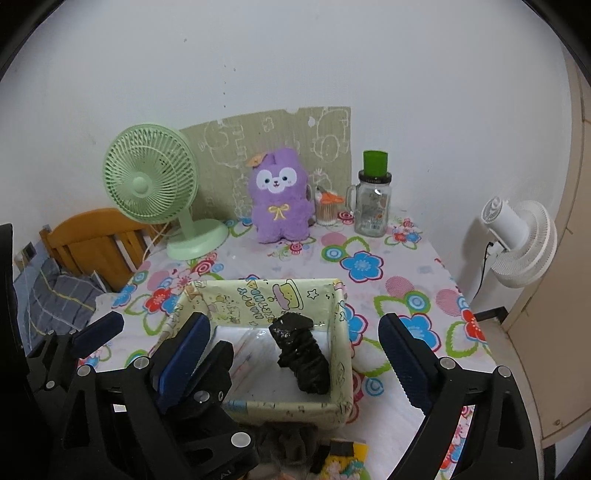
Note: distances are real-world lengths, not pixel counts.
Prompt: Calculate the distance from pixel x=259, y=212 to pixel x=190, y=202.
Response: ~15.1 centimeters.

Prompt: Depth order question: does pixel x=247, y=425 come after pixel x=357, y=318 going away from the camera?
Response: Nope.

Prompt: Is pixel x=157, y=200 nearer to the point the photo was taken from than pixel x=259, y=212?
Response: Yep.

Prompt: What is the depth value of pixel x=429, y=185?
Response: ~54.8 centimeters.

